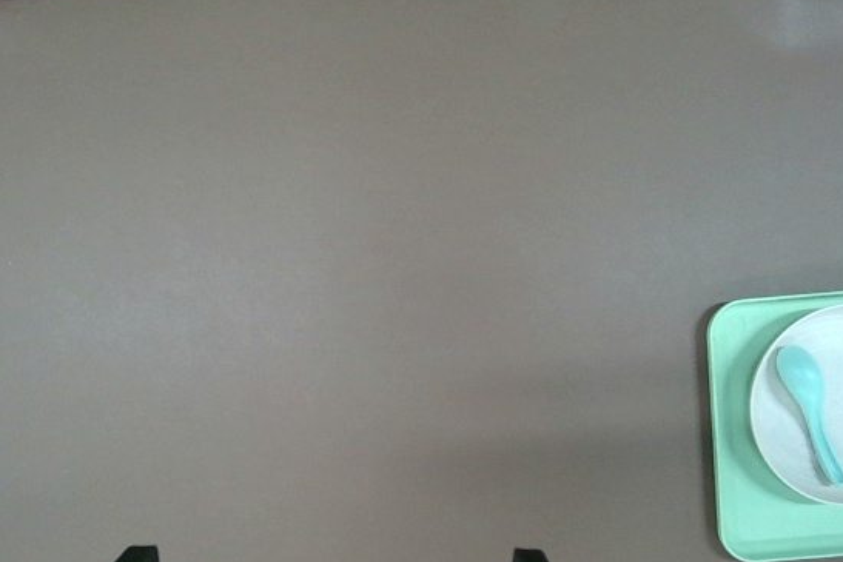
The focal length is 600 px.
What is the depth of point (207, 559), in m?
0.598
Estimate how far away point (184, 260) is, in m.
0.591
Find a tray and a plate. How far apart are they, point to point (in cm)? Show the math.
Tray: at (734, 450), depth ≈ 59.5 cm
Plate: at (783, 434), depth ≈ 58.8 cm
Offset in the image plane ≈ 4.8 cm
Depth offset = 59.5 - 58.8 = 0.7 cm
Total distance = √(offset in the image plane² + depth offset²) = √(4.8² + 0.7²) = 4.9 cm
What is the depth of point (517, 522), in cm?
59.8
